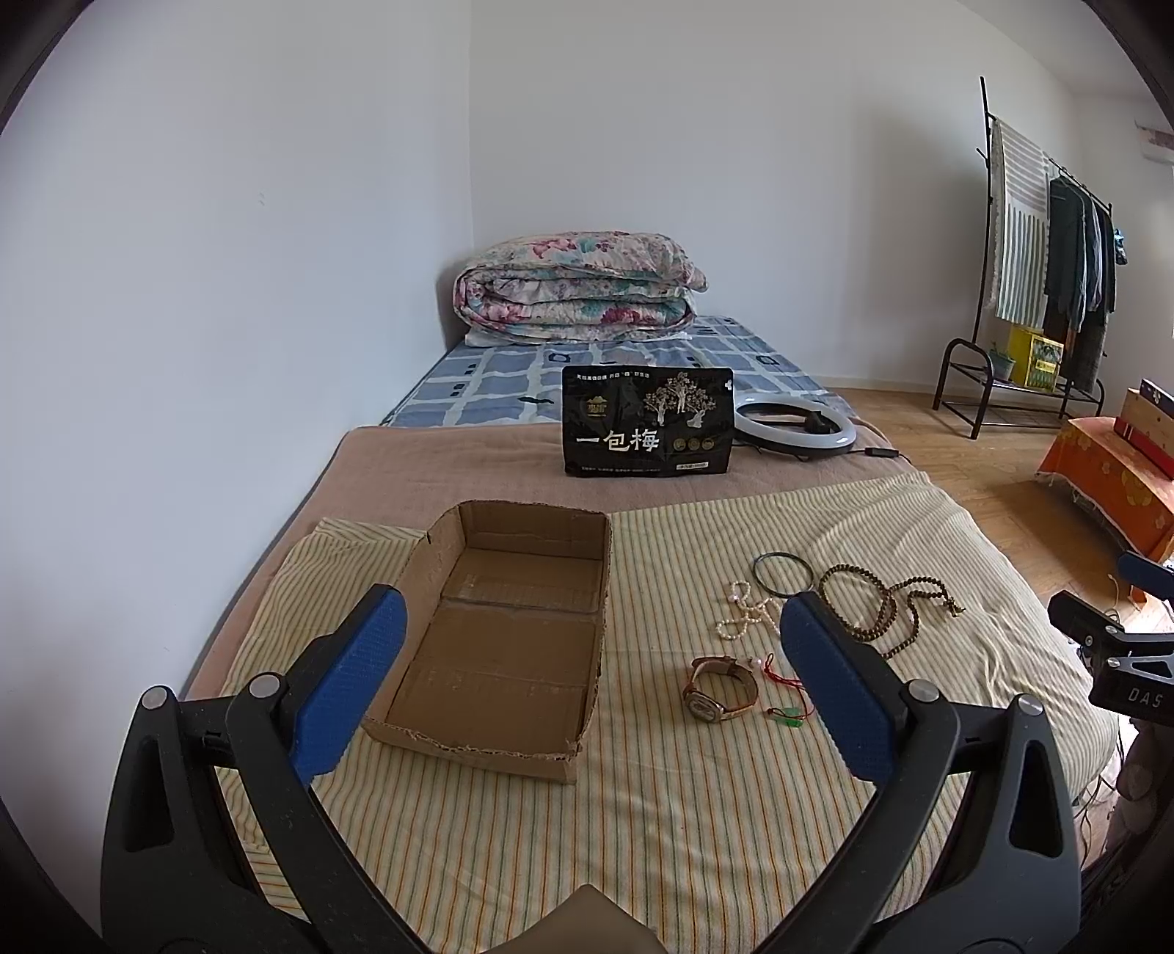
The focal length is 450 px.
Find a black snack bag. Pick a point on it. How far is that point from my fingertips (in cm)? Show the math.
Where the fingertips would meet: at (587, 582), depth: about 13.1 cm
Black snack bag: at (648, 423), depth: about 61.0 cm
Forward = object depth - fingertip depth = 61.0 - 13.1 = 47.9 cm
Right of the fingertips: about 8.1 cm
Down from the fingertips: about -9.0 cm
Distance = sqrt(forward^2 + right^2 + down^2) = sqrt(47.9^2 + 8.1^2 + (-9.0)^2) = 49.4 cm
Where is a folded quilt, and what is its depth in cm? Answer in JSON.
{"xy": [580, 290], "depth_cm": 125.8}
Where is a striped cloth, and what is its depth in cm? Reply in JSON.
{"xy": [661, 823], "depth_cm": 23.4}
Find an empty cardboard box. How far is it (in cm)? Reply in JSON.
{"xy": [507, 632], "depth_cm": 38.5}
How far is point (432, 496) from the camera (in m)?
0.587
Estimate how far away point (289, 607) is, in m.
0.388
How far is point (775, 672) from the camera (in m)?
0.339
